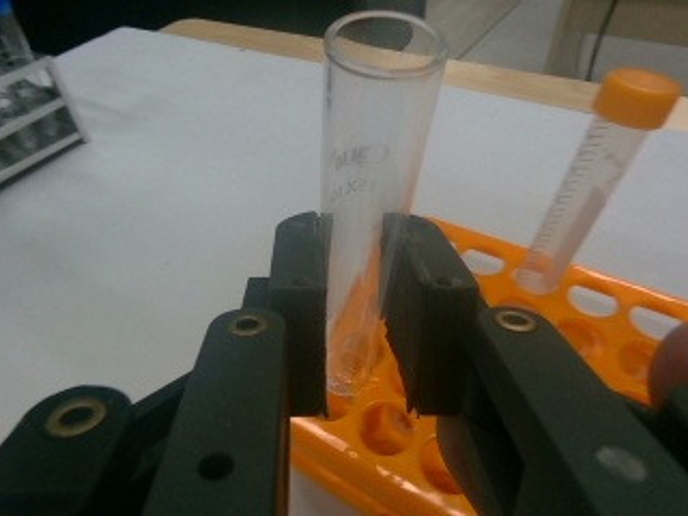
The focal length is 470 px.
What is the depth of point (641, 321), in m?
0.19
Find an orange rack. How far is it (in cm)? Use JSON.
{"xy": [366, 452], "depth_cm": 14.8}
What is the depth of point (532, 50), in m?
2.06
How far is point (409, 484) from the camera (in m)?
0.14
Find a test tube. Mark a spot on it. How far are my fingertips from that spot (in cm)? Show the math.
Where the fingertips would meet: at (356, 285), depth ≈ 11.2 cm
Test tube: at (637, 95), depth ≈ 13.3 cm
Ahead = object depth - fingertip depth = 13.3 - 11.2 = 2.1 cm
Right of the fingertips ≈ 8.3 cm
Down from the fingertips ≈ -5.3 cm
Straight-line distance = √(ahead² + right² + down²) = √(2.1² + 8.3² + (-5.3)²) = 10.1 cm
